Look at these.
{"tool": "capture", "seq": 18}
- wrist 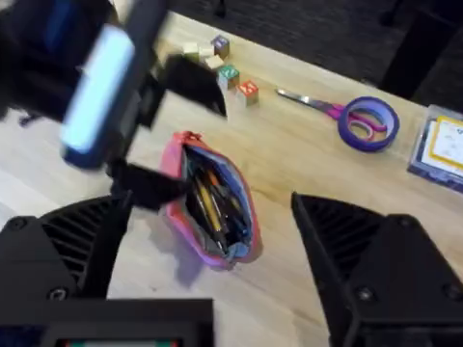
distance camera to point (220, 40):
715 mm
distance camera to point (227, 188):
544 mm
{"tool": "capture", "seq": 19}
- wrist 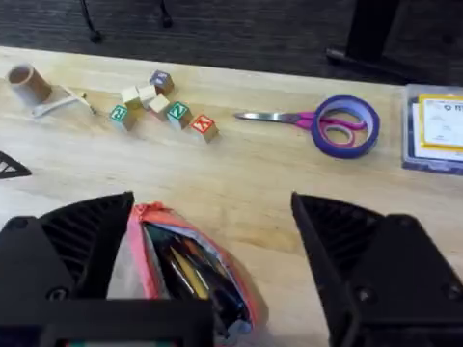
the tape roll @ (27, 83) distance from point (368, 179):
617 mm
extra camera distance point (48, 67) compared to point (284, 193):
187 mm
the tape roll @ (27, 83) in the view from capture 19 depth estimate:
635 mm
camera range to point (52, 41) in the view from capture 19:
2142 mm
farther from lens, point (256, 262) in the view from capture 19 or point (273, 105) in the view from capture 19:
point (273, 105) in the view from capture 19
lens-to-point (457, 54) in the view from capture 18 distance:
1985 mm
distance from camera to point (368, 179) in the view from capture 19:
534 mm
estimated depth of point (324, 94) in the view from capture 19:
610 mm
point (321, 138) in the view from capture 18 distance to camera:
643 mm
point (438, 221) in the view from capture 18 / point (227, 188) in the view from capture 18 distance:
334 mm
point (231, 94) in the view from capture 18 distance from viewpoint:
687 mm
